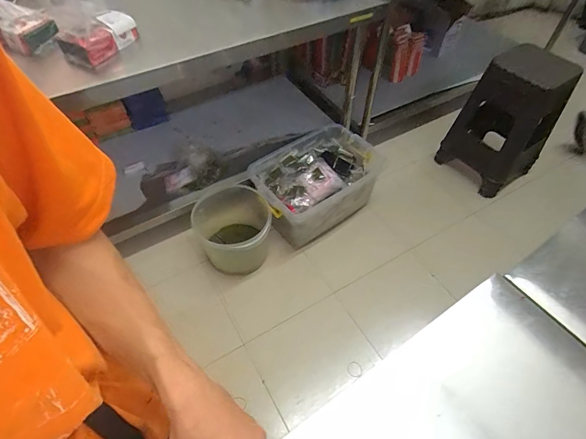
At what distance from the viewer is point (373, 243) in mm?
1594

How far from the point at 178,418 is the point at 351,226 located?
1.365 meters

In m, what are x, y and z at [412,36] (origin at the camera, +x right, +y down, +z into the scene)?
(0.572, -0.879, 1.747)

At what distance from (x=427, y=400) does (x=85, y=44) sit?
3.634ft

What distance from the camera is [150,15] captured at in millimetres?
1434

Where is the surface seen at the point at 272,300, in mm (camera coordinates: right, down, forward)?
(-82, 328, 1475)

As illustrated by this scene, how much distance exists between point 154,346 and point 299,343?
3.747ft

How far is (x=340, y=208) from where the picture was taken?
154.9cm

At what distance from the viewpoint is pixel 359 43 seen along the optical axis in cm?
153.4

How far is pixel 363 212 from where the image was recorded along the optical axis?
1639 mm

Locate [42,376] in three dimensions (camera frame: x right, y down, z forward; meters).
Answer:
(-0.165, 0.103, 0.239)

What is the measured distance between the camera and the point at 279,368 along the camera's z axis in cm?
136.3

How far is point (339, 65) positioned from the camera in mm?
1859

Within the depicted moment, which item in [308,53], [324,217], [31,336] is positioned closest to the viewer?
[31,336]

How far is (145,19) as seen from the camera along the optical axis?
1.441m

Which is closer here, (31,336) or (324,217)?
(31,336)

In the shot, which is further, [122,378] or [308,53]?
[308,53]

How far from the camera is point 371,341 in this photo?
4.503ft

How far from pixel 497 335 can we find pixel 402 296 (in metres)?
0.937

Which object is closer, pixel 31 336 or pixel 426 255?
pixel 31 336

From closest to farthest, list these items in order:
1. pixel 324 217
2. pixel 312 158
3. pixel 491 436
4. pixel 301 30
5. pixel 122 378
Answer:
pixel 122 378 < pixel 491 436 < pixel 301 30 < pixel 324 217 < pixel 312 158

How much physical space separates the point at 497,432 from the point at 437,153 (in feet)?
5.754

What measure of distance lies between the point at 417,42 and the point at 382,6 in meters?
0.544
